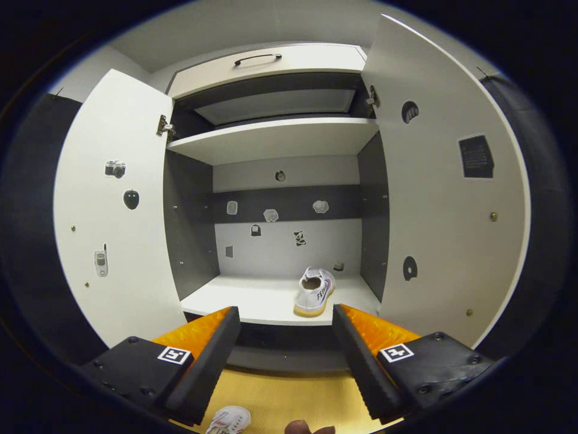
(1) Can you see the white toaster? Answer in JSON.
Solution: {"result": false}
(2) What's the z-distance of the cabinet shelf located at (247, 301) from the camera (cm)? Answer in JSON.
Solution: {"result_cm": 44.3}
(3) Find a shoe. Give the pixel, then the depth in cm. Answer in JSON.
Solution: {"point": [315, 293], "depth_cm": 37.3}
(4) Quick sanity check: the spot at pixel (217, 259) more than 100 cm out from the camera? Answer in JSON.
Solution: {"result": false}
